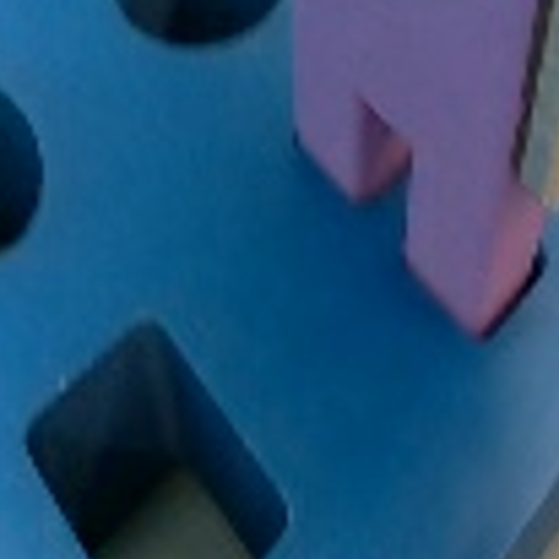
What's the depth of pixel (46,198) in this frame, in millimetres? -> 177 millimetres.
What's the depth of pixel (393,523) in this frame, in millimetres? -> 144 millimetres.
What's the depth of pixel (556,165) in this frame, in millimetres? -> 125 millimetres.
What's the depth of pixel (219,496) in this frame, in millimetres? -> 189 millimetres.
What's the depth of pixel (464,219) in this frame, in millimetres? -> 147 millimetres.
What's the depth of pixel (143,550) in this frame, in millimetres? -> 196 millimetres.
